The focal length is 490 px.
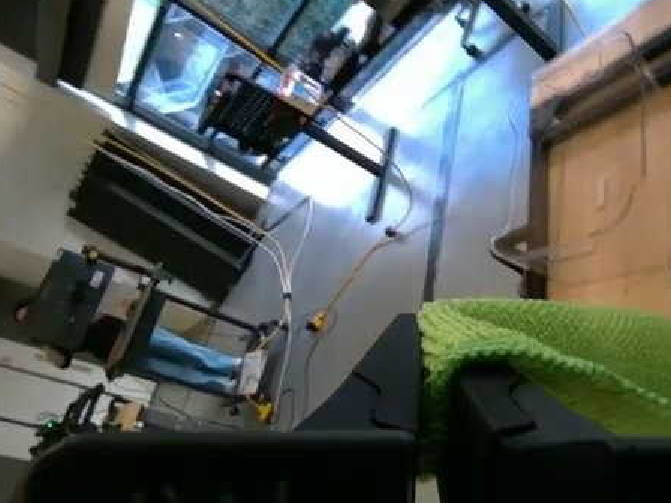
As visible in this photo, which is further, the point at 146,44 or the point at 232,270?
the point at 232,270

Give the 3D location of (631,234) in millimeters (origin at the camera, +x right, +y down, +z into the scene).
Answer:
(323, -19, 500)

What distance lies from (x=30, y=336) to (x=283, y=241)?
194.1 cm

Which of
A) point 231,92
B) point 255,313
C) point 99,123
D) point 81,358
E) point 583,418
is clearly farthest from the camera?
point 99,123

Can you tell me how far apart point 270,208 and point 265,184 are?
1.071ft

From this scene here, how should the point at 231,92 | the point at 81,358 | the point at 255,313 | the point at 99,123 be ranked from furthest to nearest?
the point at 99,123, the point at 255,313, the point at 81,358, the point at 231,92

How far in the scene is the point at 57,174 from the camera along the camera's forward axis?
4.516 meters

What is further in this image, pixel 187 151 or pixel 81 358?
pixel 187 151

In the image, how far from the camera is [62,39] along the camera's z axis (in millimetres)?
3970

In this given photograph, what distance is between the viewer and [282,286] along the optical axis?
3752mm

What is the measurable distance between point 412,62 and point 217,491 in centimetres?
363.9

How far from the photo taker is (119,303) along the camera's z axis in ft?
9.856

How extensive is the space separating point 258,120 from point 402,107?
1.249 metres

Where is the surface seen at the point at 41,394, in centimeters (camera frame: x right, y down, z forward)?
(-237.0, 116.0, 412.3)

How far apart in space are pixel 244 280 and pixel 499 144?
306.8cm

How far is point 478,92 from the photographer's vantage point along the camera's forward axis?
8.179ft

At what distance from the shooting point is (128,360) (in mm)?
2928

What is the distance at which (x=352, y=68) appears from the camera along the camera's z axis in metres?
1.981

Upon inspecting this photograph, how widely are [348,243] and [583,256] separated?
2.558 meters

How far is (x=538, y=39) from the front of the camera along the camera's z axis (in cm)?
193.2

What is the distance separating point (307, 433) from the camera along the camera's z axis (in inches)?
1.43

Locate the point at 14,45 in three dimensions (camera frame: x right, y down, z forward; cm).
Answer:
(-258.4, -166.7, 413.7)

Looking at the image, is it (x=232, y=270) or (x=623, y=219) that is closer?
(x=623, y=219)
